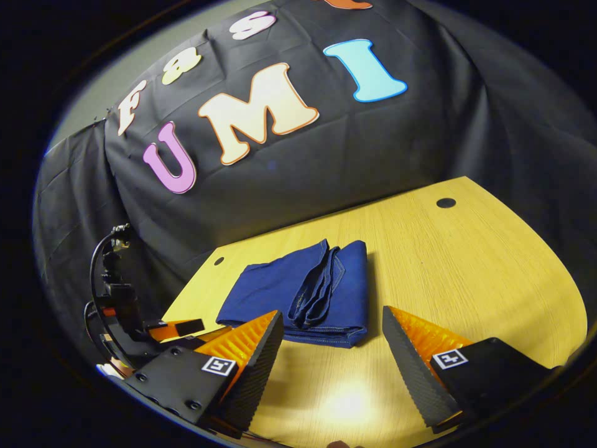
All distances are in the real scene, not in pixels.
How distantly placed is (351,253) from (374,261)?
0.203 feet

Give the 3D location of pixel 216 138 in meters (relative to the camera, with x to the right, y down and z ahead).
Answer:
(-0.296, -0.330, 0.591)

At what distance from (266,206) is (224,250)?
0.325 meters

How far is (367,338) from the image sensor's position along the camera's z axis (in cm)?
24.6

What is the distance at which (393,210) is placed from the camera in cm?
51.1

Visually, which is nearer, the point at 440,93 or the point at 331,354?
the point at 331,354

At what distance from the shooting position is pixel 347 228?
0.535m

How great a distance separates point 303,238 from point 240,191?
286 mm

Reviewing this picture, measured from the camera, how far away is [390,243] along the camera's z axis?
403 millimetres

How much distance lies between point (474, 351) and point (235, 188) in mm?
719

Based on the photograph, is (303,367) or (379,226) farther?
(379,226)

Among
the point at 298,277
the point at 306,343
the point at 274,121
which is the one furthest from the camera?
the point at 274,121

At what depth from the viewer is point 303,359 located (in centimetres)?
25.8

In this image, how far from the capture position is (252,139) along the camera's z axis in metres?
0.573

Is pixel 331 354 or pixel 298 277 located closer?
pixel 331 354

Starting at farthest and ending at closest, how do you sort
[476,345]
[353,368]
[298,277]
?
1. [298,277]
2. [353,368]
3. [476,345]

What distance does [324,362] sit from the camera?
23.8 cm

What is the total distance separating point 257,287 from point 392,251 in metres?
0.313

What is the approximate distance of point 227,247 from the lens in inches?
32.24

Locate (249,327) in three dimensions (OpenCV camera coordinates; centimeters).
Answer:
(-3.7, 8.1, 12.0)

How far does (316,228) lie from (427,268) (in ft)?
1.212

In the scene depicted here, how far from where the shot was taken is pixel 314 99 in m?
0.469

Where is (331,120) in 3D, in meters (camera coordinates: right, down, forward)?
(0.079, -0.330, 0.486)
